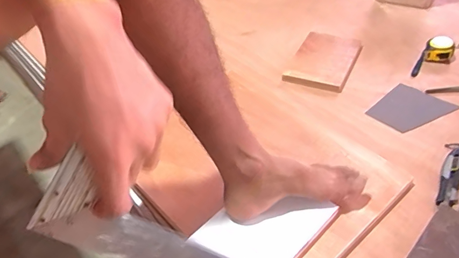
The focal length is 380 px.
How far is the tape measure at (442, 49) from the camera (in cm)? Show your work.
Edge pixels: (425, 49), (455, 49)
Real size ~ 7.3 cm
Size in the image = 455 - 425 = 30 px
Distance = focal length * real size / size in the image = 380 * 7.3 / 30 = 92.5 cm
